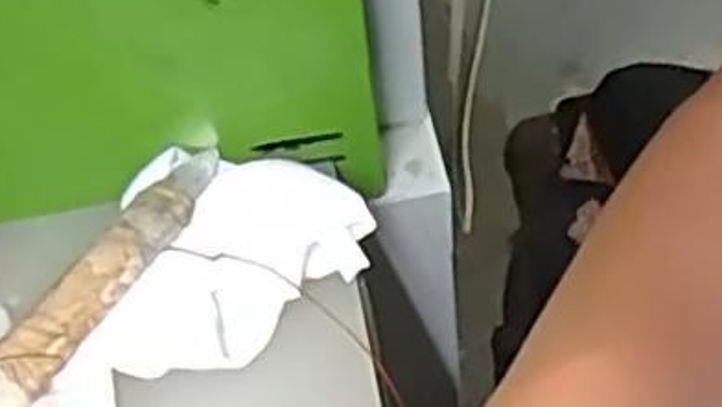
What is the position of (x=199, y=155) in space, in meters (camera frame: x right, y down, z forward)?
(-0.072, -0.022, 0.481)

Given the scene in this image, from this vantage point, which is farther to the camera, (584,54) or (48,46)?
(584,54)

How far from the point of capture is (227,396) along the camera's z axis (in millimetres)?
413

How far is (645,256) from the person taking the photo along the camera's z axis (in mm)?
331

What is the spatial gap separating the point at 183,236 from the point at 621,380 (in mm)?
224

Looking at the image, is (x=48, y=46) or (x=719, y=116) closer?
(x=719, y=116)

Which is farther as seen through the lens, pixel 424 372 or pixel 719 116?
pixel 424 372

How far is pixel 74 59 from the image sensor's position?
49.6 centimetres

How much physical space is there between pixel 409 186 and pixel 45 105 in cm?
18.3

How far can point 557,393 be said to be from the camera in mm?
286

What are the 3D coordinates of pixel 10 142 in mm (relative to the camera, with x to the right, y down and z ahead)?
(-171, -30, 527)

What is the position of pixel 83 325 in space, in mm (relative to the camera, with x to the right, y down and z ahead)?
(-110, 48, 434)

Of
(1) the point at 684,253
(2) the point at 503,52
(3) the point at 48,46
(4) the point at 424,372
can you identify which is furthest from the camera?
(2) the point at 503,52

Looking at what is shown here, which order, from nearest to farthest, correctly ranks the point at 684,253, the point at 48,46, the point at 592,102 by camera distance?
1. the point at 684,253
2. the point at 48,46
3. the point at 592,102

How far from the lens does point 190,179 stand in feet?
1.55

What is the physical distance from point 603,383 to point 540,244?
0.48 m

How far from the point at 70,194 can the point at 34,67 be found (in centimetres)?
7.9

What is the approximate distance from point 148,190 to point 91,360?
8.1 centimetres

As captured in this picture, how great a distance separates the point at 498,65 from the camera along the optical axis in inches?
62.34

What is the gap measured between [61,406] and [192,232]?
0.288 ft

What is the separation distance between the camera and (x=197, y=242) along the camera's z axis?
17.95 inches

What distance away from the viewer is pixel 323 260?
452mm

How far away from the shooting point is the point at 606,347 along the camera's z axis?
297mm
